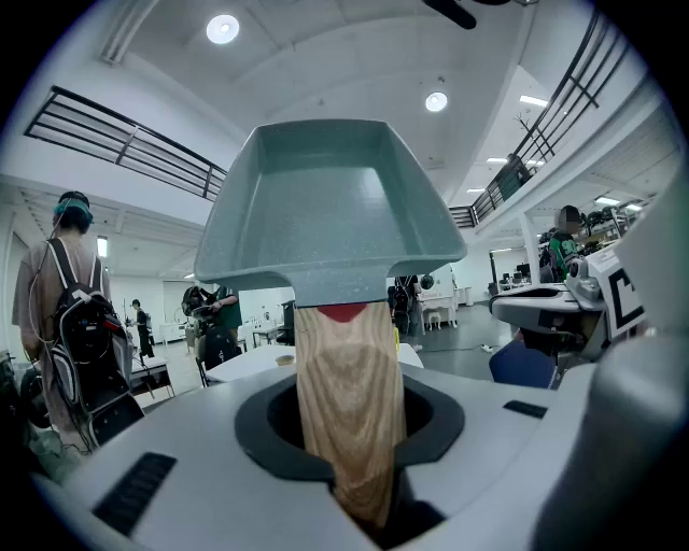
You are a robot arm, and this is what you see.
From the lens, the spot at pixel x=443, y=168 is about 5.19 m away.
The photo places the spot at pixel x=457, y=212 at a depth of 4.86 m.
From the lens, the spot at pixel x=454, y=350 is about 2.19 m away.
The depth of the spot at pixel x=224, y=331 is 1.45 m.
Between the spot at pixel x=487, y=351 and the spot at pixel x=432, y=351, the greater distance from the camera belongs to the spot at pixel x=432, y=351.
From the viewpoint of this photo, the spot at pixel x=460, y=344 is 2.33 m away.
